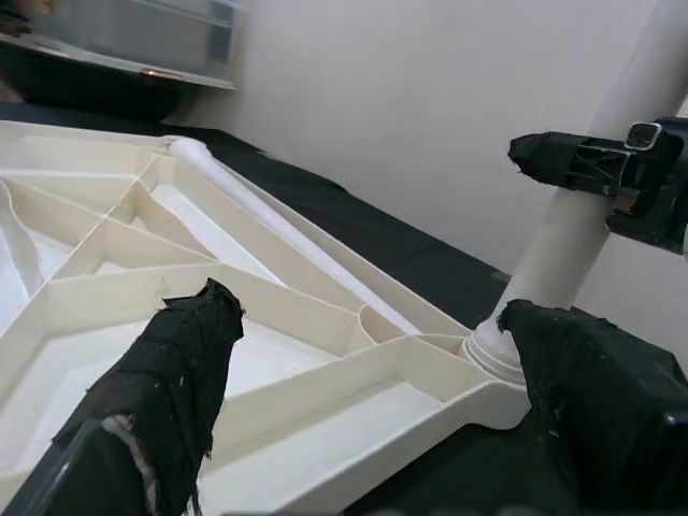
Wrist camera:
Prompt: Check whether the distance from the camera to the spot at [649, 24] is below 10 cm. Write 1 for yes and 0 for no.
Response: 0

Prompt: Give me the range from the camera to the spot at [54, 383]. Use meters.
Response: ~0.195 m

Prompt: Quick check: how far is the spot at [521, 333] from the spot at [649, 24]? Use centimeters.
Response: ~21.7 cm

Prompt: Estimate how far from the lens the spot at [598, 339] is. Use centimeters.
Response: ~7.5 cm

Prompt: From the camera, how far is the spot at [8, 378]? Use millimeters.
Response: ~184 mm

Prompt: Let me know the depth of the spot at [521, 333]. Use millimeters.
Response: ~95 mm

